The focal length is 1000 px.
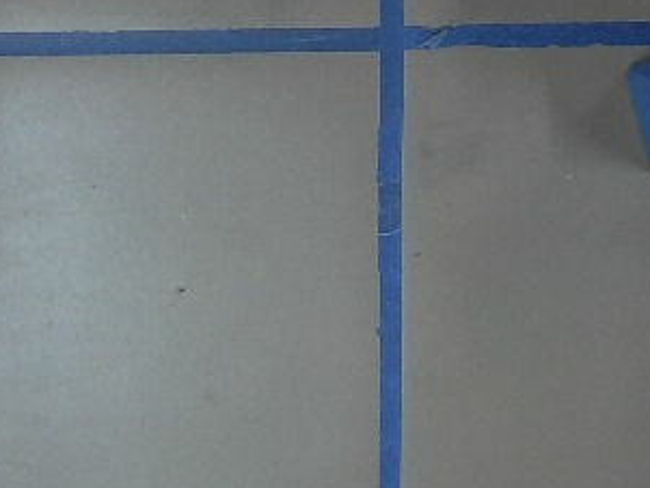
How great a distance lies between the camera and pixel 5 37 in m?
0.423

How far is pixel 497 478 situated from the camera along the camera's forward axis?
18.44 inches

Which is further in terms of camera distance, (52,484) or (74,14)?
(52,484)

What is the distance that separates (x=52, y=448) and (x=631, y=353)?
26.9 cm

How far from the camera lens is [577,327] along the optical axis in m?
0.449

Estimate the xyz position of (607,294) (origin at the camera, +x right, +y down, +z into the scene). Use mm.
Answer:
(125, 22, 444)

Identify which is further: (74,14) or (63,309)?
(63,309)

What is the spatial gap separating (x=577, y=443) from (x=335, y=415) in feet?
0.367

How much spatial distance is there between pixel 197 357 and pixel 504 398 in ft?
0.461

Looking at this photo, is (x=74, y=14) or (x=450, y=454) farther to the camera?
(x=450, y=454)

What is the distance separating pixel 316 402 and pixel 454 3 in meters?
0.188

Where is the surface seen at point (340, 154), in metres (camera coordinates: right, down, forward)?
(0.007, -0.039, 0.432)

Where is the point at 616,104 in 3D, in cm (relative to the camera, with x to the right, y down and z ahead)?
(12.4, -5.9, 42.3)

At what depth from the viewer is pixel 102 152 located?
0.434 metres

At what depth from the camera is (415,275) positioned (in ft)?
1.459

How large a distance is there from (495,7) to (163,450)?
24.9 centimetres

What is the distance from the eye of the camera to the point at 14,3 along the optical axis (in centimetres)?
41.9

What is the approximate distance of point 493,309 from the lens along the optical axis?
1.468 ft

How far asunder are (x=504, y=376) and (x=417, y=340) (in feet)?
0.141

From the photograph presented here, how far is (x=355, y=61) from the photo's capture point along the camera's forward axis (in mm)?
421

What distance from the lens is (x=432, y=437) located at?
0.464 meters
